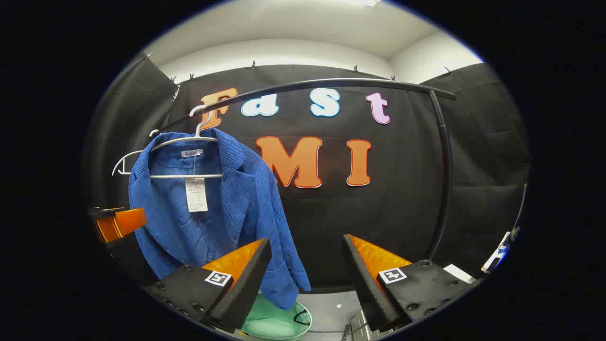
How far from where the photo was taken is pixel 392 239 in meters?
0.926

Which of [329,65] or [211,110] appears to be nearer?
[211,110]

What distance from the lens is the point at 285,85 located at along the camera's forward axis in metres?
0.228

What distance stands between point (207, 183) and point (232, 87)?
887 millimetres

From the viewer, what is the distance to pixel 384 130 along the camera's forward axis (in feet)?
2.979

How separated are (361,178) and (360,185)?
0.180ft

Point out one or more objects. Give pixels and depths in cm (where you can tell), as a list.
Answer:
- green laundry hamper (275,324)
- blue corduroy jacket (236,208): 33.0 cm
- white hanger (195,138)
- black rail (331,84): 21.1 cm

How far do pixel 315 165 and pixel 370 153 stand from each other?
379 millimetres

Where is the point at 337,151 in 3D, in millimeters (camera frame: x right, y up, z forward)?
(205, 157, 908)

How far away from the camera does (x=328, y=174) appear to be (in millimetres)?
910

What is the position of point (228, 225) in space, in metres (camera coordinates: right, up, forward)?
(-0.191, -0.147, 0.328)

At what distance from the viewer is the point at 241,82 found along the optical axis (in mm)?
826

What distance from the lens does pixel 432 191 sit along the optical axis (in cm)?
91.6

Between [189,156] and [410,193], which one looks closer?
[189,156]

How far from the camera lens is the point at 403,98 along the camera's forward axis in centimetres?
88.9

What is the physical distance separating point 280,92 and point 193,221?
410 millimetres

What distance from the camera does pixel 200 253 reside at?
30.1 centimetres
